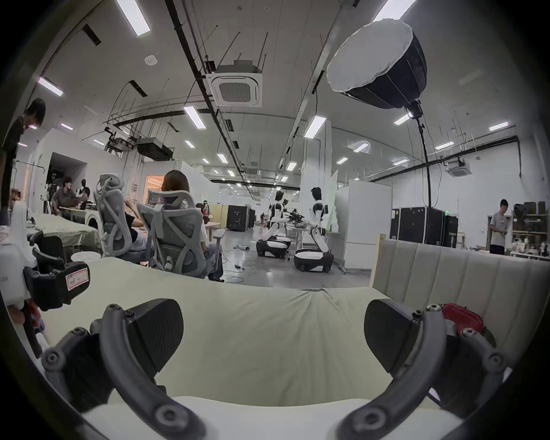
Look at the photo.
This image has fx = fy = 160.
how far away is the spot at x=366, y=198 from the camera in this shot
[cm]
276.8

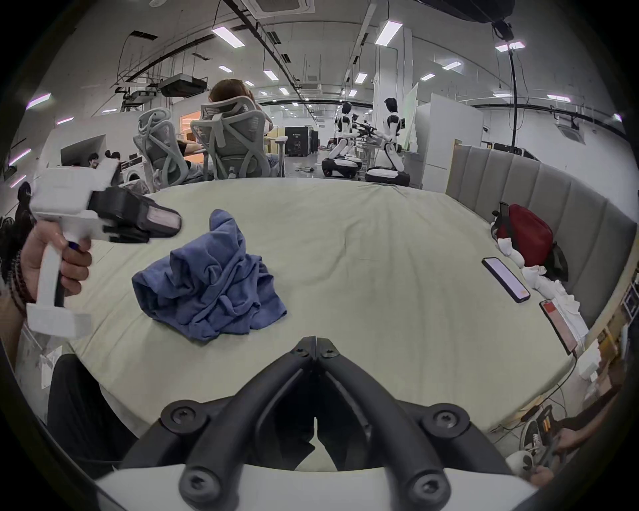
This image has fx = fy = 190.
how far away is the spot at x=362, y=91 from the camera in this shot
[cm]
547.2

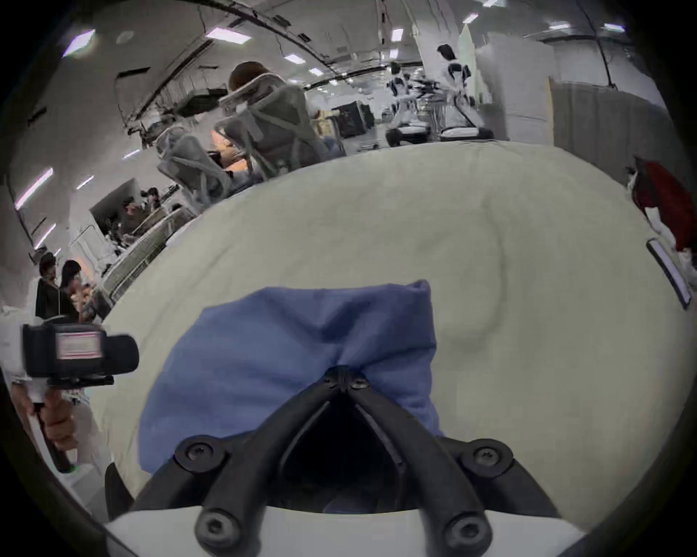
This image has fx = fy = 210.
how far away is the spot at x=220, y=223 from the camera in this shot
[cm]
59.1

